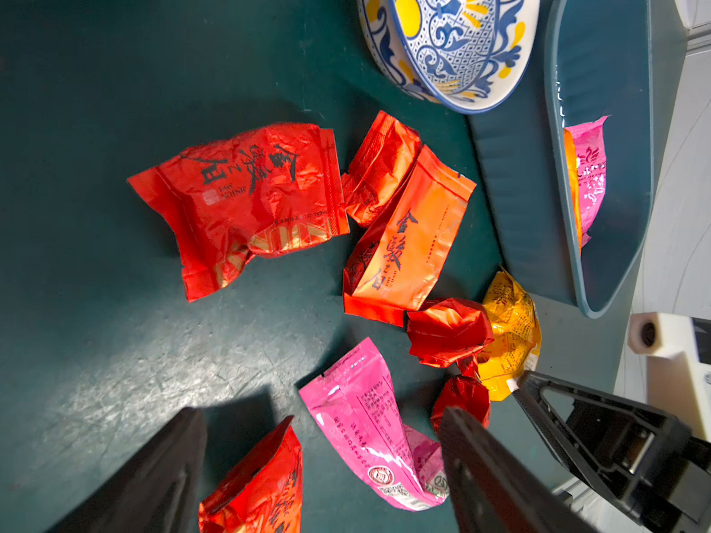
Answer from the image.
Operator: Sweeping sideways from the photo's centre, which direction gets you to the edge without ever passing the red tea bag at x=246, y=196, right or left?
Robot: right
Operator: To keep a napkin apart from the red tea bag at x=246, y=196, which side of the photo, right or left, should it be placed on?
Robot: right
